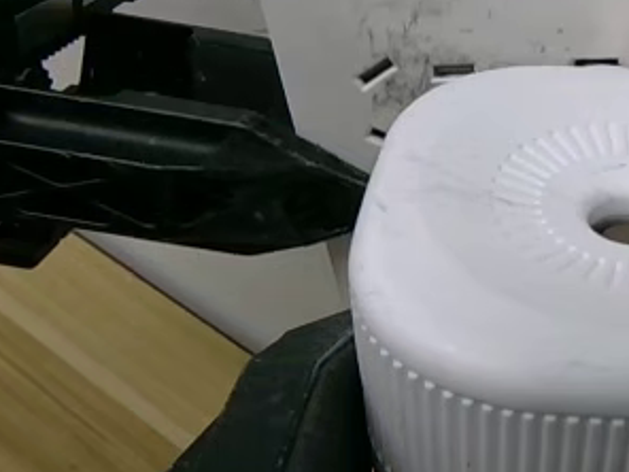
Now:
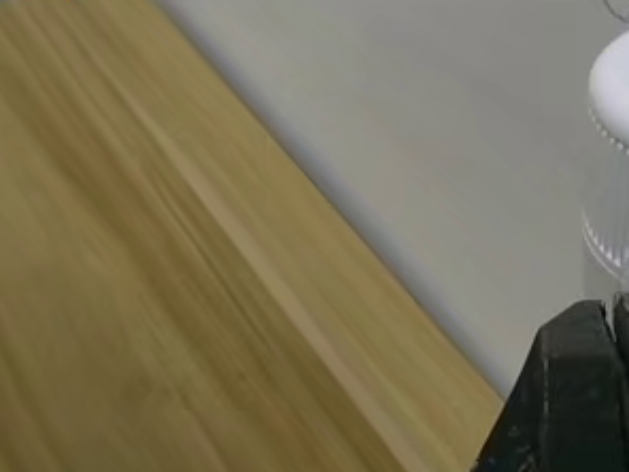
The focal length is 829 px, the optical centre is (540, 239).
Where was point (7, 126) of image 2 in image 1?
out of view
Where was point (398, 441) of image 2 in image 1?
out of view
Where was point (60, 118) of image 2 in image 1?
out of view
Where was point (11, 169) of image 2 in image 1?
out of view
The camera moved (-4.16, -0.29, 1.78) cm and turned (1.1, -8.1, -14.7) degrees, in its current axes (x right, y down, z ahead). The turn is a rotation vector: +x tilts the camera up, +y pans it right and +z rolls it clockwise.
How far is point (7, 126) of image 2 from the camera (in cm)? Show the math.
Match in image 1: out of view, so can't triangulate
Depth ≈ 48.6 cm
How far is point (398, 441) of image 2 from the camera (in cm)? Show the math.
Match in image 1: out of view, so can't triangulate
Depth ≈ 38.1 cm
